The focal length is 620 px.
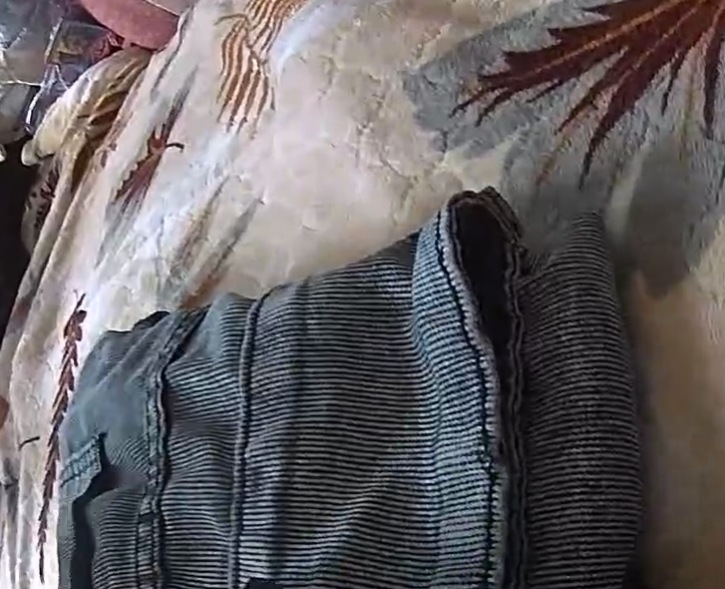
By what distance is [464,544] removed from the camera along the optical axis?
0.10 m

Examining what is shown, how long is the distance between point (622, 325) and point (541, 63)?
0.09 meters

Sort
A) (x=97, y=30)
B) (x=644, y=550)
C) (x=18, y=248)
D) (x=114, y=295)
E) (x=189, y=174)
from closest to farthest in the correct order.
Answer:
1. (x=644, y=550)
2. (x=189, y=174)
3. (x=114, y=295)
4. (x=97, y=30)
5. (x=18, y=248)

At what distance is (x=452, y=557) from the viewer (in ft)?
0.32

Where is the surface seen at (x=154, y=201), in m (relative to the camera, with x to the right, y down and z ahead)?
(-0.134, -0.064, 0.380)

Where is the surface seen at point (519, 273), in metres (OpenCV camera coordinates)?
(0.030, -0.005, 0.118)

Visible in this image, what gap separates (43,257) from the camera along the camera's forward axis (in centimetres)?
59.1

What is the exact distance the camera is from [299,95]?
224 mm

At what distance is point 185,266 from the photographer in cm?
30.4

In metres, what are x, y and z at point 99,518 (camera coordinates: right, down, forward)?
(-0.083, 0.065, 0.169)

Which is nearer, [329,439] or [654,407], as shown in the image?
[654,407]

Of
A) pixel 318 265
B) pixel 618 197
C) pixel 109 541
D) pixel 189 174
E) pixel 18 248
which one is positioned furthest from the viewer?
pixel 18 248

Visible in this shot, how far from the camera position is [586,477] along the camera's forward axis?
0.10m

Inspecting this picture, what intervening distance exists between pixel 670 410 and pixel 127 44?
0.75m

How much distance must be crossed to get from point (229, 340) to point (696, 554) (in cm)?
11.8

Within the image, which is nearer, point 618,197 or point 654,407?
point 654,407

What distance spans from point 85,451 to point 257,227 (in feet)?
0.37

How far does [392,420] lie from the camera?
0.391 feet

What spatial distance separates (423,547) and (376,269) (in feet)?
0.20

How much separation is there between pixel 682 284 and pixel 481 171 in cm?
6.9

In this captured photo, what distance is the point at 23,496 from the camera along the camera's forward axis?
443 mm

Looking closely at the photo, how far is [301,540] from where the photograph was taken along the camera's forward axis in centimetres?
11.9

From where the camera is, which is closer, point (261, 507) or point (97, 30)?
point (261, 507)
